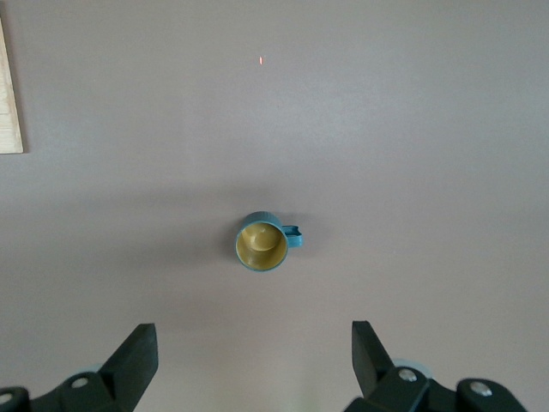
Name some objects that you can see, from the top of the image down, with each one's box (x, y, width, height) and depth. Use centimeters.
1. light wooden board: [0, 21, 23, 133], 56.1 cm
2. blue mug: [235, 211, 68, 61], 60.0 cm

